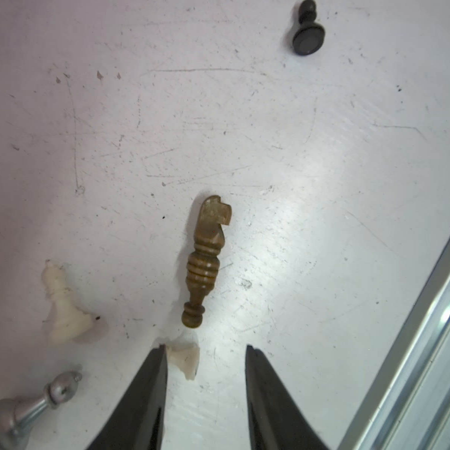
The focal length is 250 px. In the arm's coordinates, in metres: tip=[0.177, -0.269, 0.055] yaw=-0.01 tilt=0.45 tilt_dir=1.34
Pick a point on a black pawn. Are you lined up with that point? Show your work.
Black pawn: at (308, 38)
Going straight down, the gripper lands at: (197, 325)
Offset right in the picture: about 0.058 m
Offset up in the picture: about 0.136 m
Picture right, in the arm's axes = (cos(yaw), sin(yaw)) = (cos(-0.01), sin(-0.01)) = (1.000, -0.010)
Picture up, in the arm's axes = (-sin(yaw), cos(yaw)) = (0.010, 1.000)
Move = offset right * picture right + offset up * picture up = 0.058 * (1.000, -0.010) + 0.136 * (0.010, 1.000) = (0.059, 0.135) m
Target = tip + move = (0.177, -0.269) + (0.059, 0.135) = (0.236, -0.134) m
Distance to move = sqrt(0.059^2 + 0.135^2) = 0.147 m
Lined up (within 0.02 m)? 0.147 >= 0.02, so no
